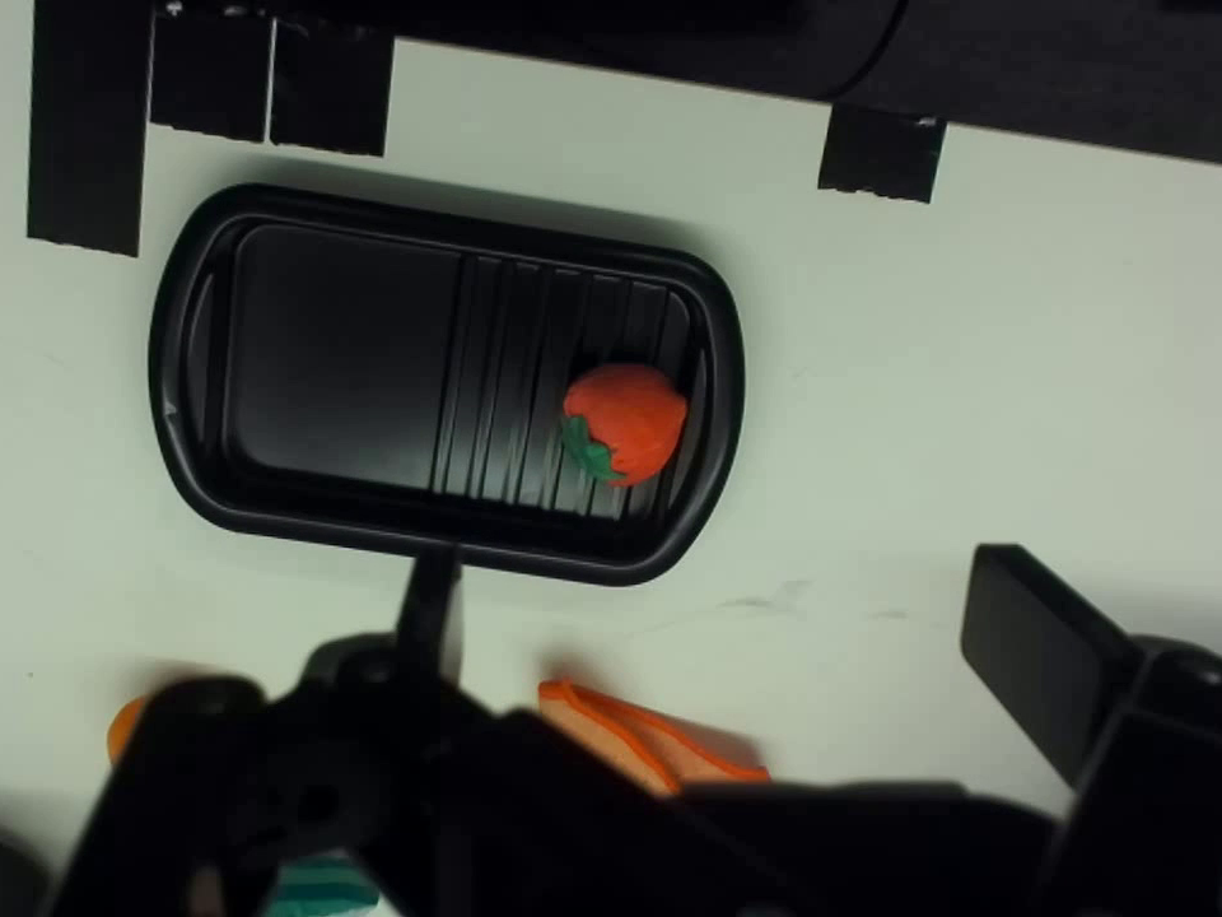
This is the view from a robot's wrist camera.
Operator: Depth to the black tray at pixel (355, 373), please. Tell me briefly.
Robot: The z-distance from the camera to the black tray at pixel (355, 373) is 434mm.
